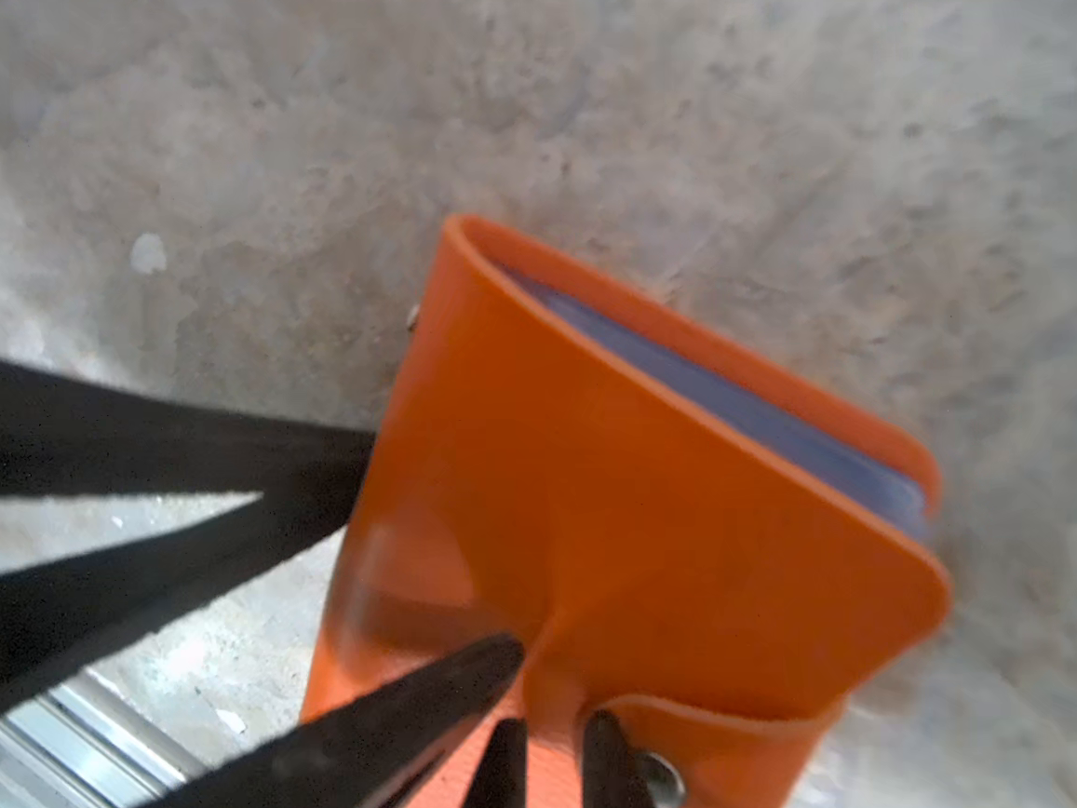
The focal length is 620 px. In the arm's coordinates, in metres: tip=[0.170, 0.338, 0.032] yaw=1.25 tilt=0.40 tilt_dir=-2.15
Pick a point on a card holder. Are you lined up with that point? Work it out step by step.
Card holder: pixel (650, 527)
Where the gripper would land: (545, 735)
Offset right in the image ≈ 0.014 m
Offset up in the image ≈ 0.037 m
Image right, in the arm's axes = (cos(yaw), sin(yaw)) = (cos(1.25), sin(1.25)) = (0.315, 0.949)
Image up, in the arm's axes = (-sin(yaw), cos(yaw)) = (-0.949, 0.315)
Move = offset right · image right + offset up · image up = 0.014 · (0.315, 0.949) + 0.037 · (-0.949, 0.315) = (-0.031, 0.025) m
Goal = tip + move = (0.170, 0.338) + (-0.031, 0.025) = (0.139, 0.363) m
Distance to move = √((-0.031)² + 0.025²) = 0.040 m
Lined up (within 0.02 m)? 0.040 ≥ 0.02, so no
